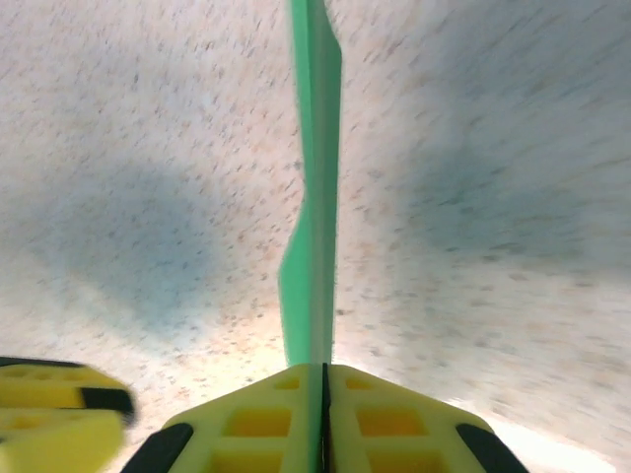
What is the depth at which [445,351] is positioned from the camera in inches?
6.32

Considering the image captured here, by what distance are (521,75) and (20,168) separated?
1.218ft

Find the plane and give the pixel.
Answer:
(314, 197)

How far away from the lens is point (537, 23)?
0.453 ft

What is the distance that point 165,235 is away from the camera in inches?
9.41

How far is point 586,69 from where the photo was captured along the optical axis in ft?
0.434

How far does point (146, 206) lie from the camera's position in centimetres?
24.6

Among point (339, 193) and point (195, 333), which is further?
point (195, 333)

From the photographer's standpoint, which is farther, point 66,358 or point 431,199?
point 66,358

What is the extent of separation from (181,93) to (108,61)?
7.6cm

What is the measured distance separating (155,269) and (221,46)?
0.456ft

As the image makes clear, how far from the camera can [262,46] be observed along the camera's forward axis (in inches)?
7.73

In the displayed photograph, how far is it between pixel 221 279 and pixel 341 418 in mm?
165

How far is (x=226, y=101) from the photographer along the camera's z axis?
210 millimetres

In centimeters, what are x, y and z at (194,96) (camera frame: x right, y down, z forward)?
(-7.0, -8.3, 22.1)

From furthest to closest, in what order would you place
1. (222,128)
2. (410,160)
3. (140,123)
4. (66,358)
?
(66,358) > (140,123) > (222,128) > (410,160)

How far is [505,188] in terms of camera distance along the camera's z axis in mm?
146

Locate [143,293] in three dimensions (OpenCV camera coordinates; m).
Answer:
(-0.114, 0.035, 0.252)
